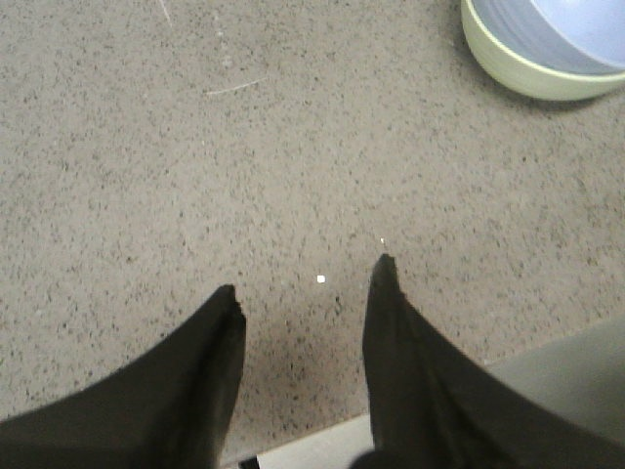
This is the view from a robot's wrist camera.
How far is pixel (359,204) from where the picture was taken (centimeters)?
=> 30.1 cm.
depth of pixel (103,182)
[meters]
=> 0.308 m.
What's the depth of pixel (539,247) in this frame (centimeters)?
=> 29.0 cm.
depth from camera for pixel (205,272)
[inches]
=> 11.2 in.
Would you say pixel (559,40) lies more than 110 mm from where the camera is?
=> Yep.
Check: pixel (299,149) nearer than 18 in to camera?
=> Yep.
